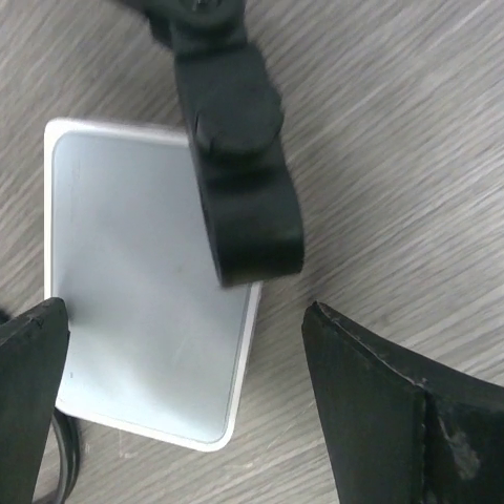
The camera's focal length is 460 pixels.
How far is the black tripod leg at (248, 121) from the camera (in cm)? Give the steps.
Real span ≈ 2.2 cm
Endpoints: (189, 143), (282, 109)
Apparent span = sqrt((282 - 189)^2 + (143 - 109)^2) = 99 px
Distance = focal length * real span / apparent span = 460 * 2.2 / 99 = 10.2 cm
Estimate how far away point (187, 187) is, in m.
0.133
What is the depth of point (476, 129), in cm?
12.5
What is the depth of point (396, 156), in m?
0.132
